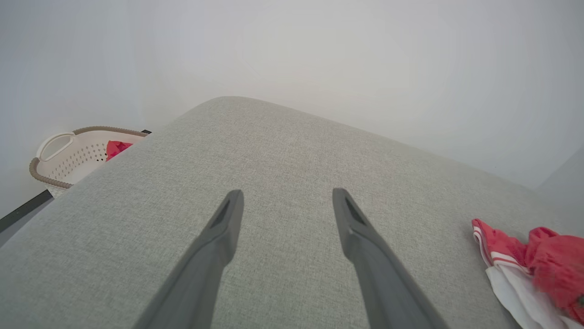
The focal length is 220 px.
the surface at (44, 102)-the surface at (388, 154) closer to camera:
The surface at (388, 154)
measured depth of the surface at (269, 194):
26.5 cm
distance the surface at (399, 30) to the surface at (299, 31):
25.1 cm
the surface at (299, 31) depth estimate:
58.2 cm
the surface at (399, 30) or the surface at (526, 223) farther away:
The surface at (399, 30)
